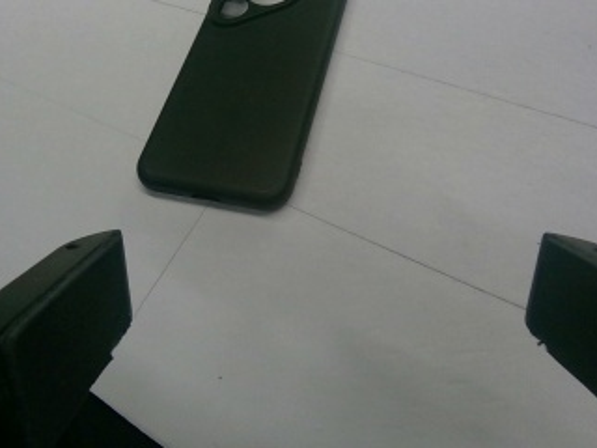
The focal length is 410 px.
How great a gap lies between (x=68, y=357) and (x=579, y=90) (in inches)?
9.01

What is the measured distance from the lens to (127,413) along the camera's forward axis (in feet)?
0.524

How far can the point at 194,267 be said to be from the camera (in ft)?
0.595

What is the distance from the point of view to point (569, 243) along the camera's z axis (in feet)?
0.272

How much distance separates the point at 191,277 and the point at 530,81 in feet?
0.612

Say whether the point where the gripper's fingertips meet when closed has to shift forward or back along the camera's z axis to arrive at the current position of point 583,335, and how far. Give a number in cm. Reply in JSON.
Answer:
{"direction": "back", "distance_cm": 3.4}

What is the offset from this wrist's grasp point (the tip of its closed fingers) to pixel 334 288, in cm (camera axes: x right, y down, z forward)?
(0.9, 2.0, 5.7)

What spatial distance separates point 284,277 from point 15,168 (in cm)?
16.5

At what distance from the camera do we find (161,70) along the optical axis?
234mm

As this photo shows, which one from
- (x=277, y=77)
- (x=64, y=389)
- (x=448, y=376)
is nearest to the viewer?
(x=64, y=389)

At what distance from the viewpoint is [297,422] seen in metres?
0.151

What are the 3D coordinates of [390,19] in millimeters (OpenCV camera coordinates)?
(52, -114, 227)

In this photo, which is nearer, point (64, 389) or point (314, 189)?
point (64, 389)

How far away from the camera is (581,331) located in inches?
3.13

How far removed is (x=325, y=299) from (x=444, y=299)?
1.86 inches

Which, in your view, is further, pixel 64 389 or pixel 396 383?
pixel 396 383

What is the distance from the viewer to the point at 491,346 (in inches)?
6.04

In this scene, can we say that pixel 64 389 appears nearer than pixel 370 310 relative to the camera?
Yes

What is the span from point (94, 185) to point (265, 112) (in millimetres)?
97

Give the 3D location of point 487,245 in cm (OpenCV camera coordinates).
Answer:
(7.8, 0.9, 16.9)

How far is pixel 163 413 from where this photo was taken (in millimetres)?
158

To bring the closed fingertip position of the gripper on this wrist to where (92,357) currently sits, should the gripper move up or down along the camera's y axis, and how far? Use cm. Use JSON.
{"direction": "down", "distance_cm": 1.9}

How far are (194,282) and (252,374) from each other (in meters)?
0.047

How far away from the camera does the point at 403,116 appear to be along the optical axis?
20.0cm

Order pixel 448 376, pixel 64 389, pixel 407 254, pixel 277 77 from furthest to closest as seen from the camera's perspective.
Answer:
1. pixel 277 77
2. pixel 407 254
3. pixel 448 376
4. pixel 64 389

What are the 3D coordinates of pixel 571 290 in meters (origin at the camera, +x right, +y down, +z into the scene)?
(0.054, 0.013, 0.081)

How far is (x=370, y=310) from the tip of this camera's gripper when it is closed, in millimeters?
63
